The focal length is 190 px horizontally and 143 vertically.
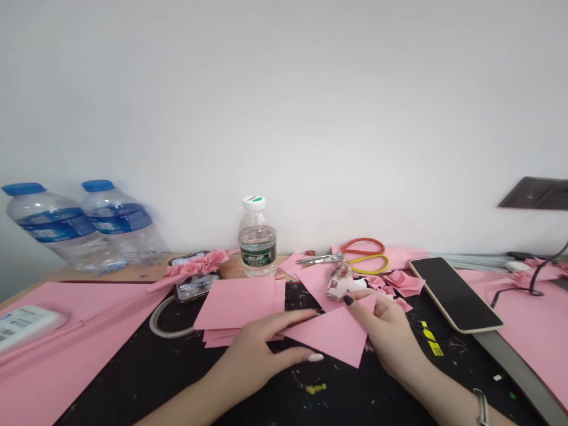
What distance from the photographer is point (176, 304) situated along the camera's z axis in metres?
0.343

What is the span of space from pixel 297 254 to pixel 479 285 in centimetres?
38.1

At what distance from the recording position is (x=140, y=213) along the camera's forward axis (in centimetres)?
38.5

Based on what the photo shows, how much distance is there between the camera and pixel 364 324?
8.42 inches

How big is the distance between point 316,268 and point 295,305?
10.4 cm

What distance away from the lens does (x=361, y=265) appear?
0.386 meters

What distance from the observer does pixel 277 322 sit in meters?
0.229

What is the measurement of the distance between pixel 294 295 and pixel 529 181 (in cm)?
52.9

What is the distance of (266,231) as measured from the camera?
1.088ft

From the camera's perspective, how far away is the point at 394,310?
21.3 cm

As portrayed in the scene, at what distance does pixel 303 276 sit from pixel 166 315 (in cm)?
23.0

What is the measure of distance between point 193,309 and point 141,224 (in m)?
0.216

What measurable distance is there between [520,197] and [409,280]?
321 mm

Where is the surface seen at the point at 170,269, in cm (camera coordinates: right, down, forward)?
(-19.4, 13.3, 37.5)

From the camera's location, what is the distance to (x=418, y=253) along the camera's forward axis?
1.223 feet

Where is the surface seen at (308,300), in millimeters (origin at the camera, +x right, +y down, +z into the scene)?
(45, 210, 332)

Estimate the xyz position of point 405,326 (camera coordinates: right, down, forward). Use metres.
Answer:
(0.146, 0.184, 0.202)

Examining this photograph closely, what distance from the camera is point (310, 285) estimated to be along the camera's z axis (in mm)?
358
